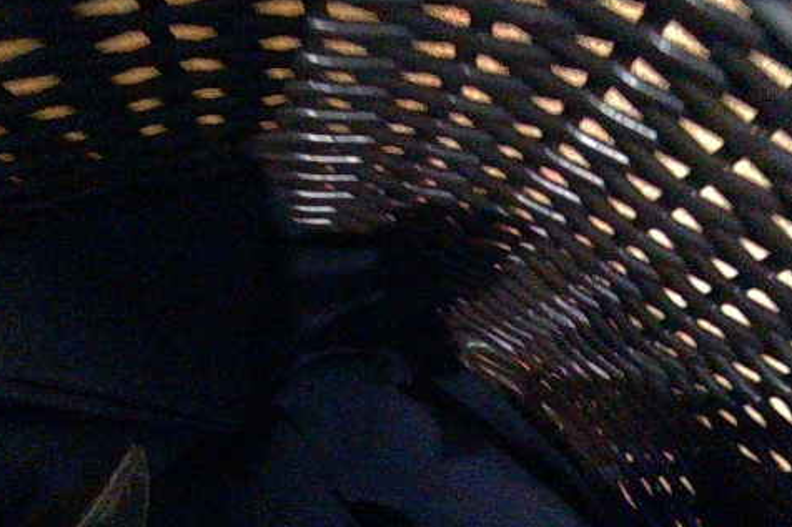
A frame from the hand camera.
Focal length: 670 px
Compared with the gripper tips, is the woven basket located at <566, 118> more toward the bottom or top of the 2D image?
Top

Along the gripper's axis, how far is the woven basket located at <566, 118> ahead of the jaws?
0.056 metres

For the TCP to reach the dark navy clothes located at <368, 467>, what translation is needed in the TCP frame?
0.003 metres to the left, then 0.062 metres down, then 0.063 metres forward

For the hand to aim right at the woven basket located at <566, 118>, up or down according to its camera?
Up

